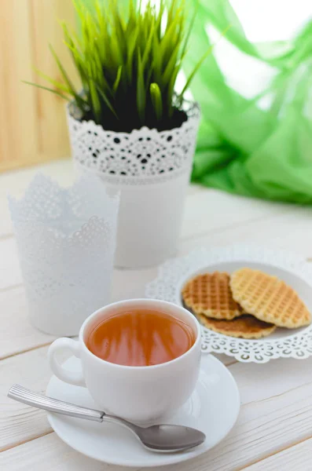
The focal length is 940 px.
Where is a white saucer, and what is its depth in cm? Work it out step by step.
Pixel: (125, 445)
Endpoints: (56, 432), (238, 407)
Apparent size = sqrt((238 - 56)**2 + (432 - 407)**2) = 184 px
Real size ~ 13.3 cm
Distance from the camera = focal length * real size / apparent size = 940 * 13.3 / 184 = 67.9 cm
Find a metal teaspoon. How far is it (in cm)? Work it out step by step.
Pixel: (144, 435)
Endpoints: (8, 392), (201, 443)
Apparent size = sqrt((201 - 8)**2 + (443 - 392)**2) = 200 px
Real size ~ 14.1 cm
Distance from the camera = focal length * real size / apparent size = 940 * 14.1 / 200 = 66.3 cm
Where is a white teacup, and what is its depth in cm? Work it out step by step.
Pixel: (133, 381)
Endpoints: (49, 362), (197, 376)
Apparent size = sqrt((197 - 49)**2 + (376 - 362)**2) = 149 px
Real size ~ 10.4 cm
Distance from the camera = focal length * real size / apparent size = 940 * 10.4 / 149 = 65.6 cm
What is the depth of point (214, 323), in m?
0.800
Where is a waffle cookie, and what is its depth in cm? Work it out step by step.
Pixel: (239, 326)
Endpoints: (201, 323), (274, 330)
Apparent size = sqrt((274 - 201)**2 + (330 - 323)**2) = 73 px
Real size ~ 6.2 cm
Distance from the camera = focal length * real size / apparent size = 940 * 6.2 / 73 = 79.8 cm
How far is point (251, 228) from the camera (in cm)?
102.2
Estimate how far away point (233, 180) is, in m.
1.132
